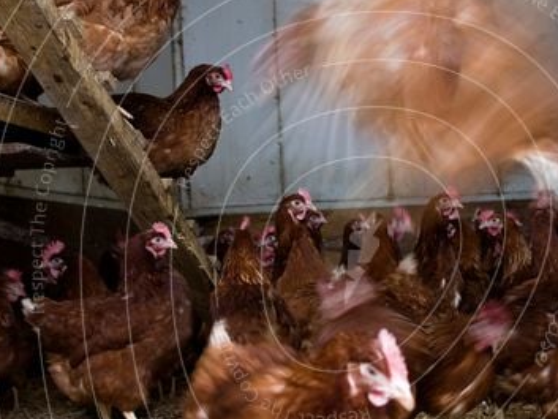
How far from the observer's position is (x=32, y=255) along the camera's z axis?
4.32 m

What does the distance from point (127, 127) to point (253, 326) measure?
79 cm

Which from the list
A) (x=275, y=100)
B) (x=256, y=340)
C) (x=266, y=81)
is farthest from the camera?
(x=275, y=100)

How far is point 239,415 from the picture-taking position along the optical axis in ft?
5.76

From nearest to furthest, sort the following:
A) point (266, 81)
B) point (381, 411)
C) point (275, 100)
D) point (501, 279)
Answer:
1. point (381, 411)
2. point (501, 279)
3. point (266, 81)
4. point (275, 100)

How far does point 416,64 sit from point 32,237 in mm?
2378

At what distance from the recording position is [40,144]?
11.1 ft

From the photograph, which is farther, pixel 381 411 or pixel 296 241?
pixel 296 241

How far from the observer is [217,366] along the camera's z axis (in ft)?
6.13

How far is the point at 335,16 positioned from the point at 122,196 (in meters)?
1.02

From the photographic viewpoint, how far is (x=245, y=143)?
560 centimetres

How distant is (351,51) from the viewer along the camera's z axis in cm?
298

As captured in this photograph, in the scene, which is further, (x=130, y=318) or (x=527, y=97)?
(x=130, y=318)

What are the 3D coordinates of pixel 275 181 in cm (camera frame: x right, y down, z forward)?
(-1, -17, 565)

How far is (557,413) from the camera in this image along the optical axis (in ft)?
9.80

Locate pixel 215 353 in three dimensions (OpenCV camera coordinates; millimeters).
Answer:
(-139, 318, 1932)

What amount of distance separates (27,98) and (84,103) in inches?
24.1

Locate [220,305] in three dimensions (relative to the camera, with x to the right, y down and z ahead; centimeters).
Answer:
(-21, 35, 320)

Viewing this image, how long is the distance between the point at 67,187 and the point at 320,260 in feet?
5.68

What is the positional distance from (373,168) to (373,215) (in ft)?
1.61

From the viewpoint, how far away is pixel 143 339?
353 centimetres

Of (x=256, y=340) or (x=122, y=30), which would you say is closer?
(x=256, y=340)

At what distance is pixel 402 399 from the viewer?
1.66 metres
